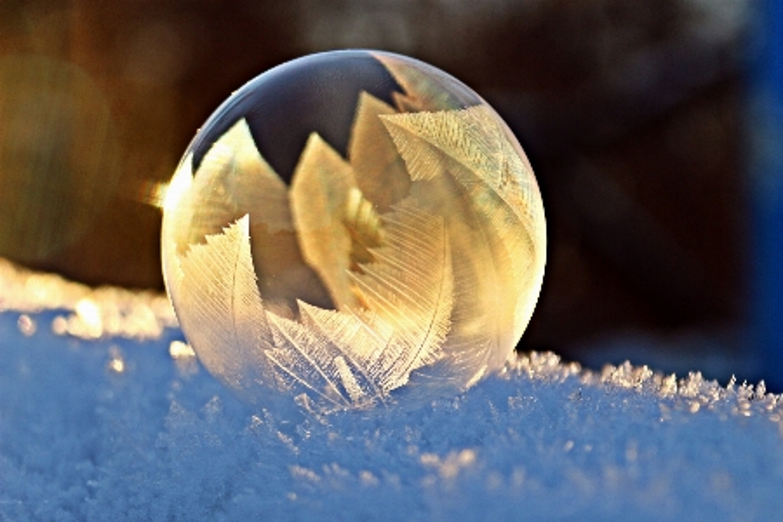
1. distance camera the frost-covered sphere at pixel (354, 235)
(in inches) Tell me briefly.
Close to 7.3 in.
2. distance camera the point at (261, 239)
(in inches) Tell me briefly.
Close to 7.3 in.
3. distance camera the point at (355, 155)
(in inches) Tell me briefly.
Close to 7.3 in.
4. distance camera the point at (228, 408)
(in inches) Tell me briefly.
Close to 8.0 in.
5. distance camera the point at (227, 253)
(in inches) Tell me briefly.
Close to 7.4 in.
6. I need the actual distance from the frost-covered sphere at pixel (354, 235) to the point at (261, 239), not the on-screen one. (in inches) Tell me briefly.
I'd say 0.5 in.
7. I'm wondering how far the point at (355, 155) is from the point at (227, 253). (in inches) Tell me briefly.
They're about 0.8 in apart.
